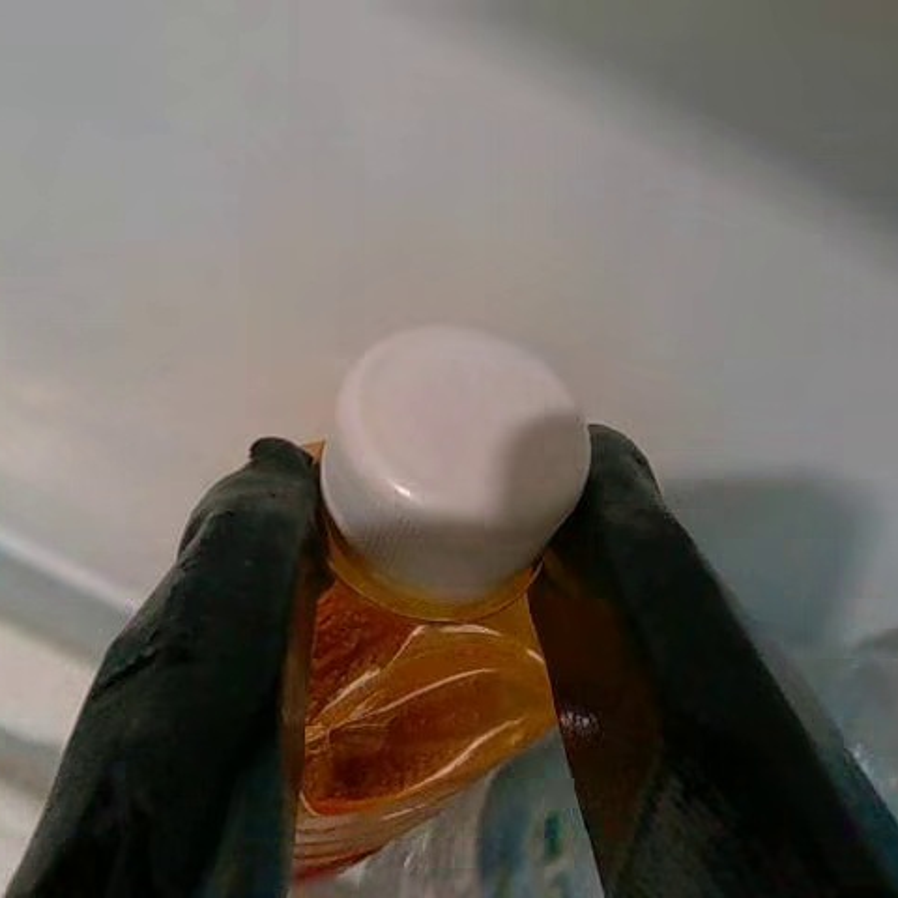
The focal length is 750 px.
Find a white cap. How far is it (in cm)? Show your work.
Position in the image: (459, 444)
Opposite edges: (402, 586), (500, 341)
Apparent span = sqrt((500 - 402)^2 + (586 - 341)^2) = 264 px
True span: about 2.9 cm
Distance from the camera = focal length * true span / apparent span = 750 * 2.9 / 264 = 8.2 cm
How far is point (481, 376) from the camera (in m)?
0.08
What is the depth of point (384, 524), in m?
0.08
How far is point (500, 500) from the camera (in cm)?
7.5
